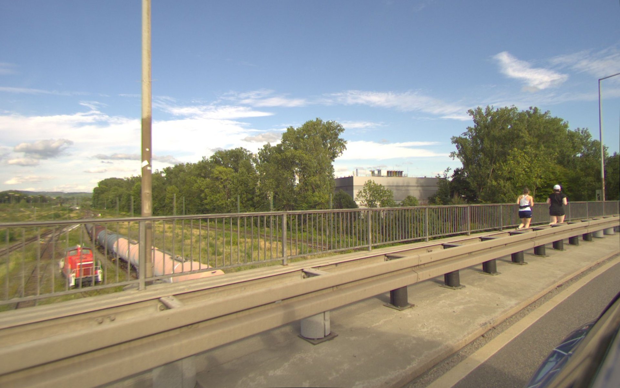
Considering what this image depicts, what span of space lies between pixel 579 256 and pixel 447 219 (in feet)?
10.8

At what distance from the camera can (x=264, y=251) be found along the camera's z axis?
57510 millimetres

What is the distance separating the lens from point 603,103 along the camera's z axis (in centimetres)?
2003

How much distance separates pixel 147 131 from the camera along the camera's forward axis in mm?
4822

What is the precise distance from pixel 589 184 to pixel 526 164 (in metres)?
12.1

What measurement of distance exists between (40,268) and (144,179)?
59680 mm

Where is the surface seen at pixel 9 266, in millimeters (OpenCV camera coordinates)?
(-44900, 11075, 48527)

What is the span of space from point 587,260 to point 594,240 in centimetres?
342

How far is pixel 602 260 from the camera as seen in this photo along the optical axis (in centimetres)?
695

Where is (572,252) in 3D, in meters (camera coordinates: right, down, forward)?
(6.17, 1.39, 7.43)

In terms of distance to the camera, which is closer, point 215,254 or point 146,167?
point 146,167

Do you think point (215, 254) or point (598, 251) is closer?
point (598, 251)

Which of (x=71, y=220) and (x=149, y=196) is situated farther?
(x=149, y=196)

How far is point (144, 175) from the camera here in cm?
479

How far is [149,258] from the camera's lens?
35.8m

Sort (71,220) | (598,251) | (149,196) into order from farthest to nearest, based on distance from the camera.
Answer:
(598,251), (149,196), (71,220)

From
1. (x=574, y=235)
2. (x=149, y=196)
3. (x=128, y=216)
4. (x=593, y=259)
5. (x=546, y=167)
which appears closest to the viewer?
(x=128, y=216)

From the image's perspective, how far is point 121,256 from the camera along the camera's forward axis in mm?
45636

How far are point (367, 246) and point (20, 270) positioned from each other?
5792 centimetres

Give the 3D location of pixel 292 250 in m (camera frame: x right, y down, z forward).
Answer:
(-2.29, 9.63, 53.13)

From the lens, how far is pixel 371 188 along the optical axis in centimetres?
7285

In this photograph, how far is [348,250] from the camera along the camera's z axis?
180 ft

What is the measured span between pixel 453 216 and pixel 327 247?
57192 mm
